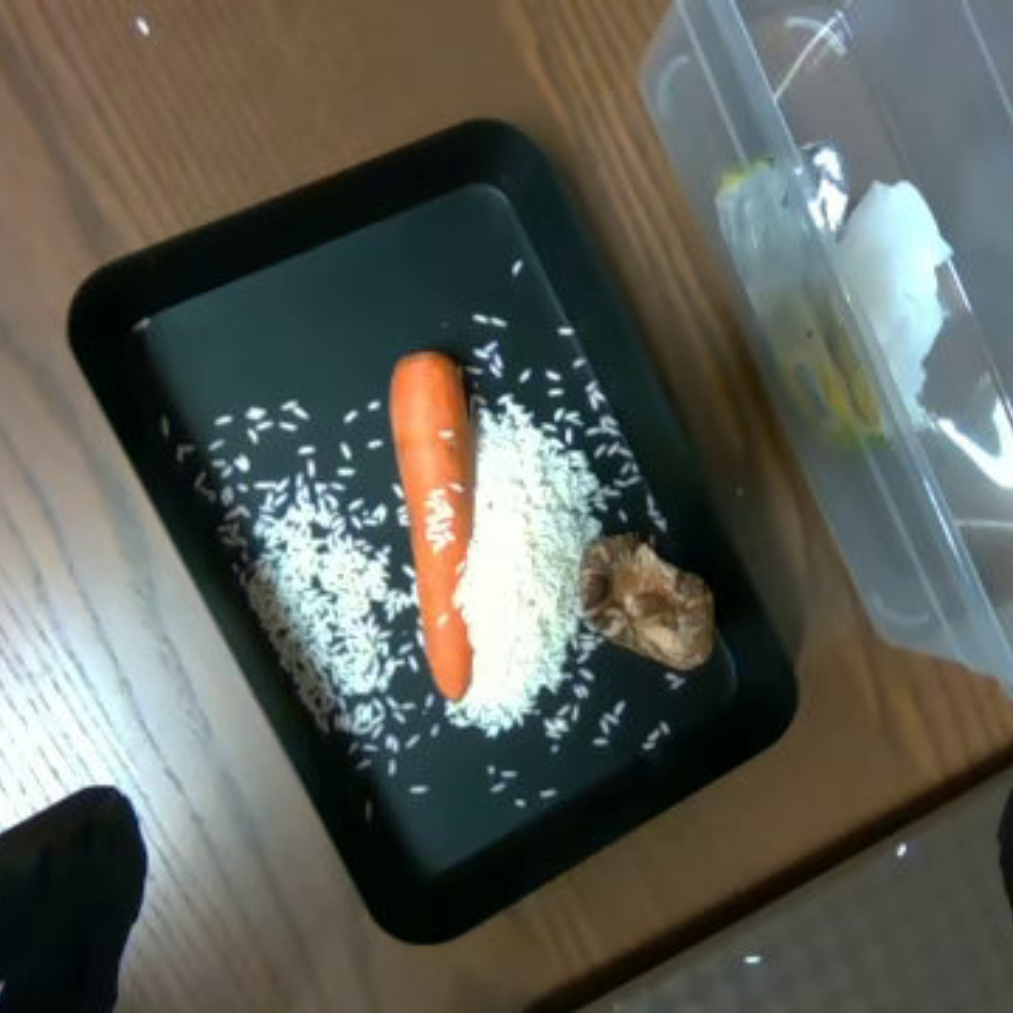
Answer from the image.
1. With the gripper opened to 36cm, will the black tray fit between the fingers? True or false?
True.
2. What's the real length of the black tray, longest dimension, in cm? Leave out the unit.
28.5
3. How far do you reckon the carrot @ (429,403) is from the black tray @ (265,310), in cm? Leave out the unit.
7.8
